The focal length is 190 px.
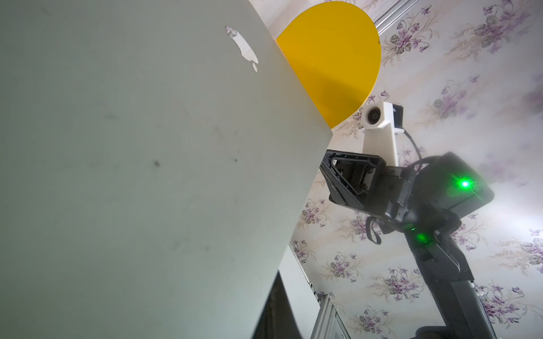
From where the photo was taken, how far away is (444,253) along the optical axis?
255 mm

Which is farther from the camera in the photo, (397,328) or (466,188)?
(397,328)

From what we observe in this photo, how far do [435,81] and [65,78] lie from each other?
822 mm

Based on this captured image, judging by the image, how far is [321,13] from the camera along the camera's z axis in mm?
335

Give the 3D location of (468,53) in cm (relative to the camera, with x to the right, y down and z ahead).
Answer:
(58.0, -30.8, 54.9)

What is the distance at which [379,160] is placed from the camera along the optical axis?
229 millimetres

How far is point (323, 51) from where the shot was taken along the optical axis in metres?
0.34

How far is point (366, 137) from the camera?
0.906 ft

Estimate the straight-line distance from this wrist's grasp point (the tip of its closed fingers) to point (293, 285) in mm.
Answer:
710

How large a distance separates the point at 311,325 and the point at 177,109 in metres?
0.84

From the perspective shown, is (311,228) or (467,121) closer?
(467,121)

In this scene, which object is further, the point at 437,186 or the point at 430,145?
the point at 430,145

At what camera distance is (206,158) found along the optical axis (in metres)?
0.07

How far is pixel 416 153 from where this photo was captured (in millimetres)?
640

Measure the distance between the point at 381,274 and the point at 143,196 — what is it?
911 millimetres

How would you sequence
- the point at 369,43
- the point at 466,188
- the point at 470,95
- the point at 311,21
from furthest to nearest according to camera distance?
the point at 470,95 > the point at 311,21 > the point at 369,43 > the point at 466,188

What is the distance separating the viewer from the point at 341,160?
0.24m

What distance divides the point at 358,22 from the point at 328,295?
3.036 feet

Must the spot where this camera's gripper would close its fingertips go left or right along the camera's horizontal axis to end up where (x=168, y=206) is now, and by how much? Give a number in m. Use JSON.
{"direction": "left", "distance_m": 0.029}

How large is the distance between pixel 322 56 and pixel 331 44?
22 mm

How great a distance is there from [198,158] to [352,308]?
99.4cm

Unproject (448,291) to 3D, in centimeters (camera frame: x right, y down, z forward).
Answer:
(25.9, 16.7, 27.2)

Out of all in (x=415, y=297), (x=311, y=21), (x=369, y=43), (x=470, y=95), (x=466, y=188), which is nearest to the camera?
(x=466, y=188)

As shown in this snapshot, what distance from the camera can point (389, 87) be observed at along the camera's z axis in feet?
2.12

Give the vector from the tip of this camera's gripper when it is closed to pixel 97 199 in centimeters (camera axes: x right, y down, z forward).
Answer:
(-4.1, -4.3, -4.9)

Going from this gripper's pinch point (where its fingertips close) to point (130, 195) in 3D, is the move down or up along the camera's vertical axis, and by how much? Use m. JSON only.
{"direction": "up", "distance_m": 0.044}

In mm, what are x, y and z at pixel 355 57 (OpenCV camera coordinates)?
(145, -171, 316)
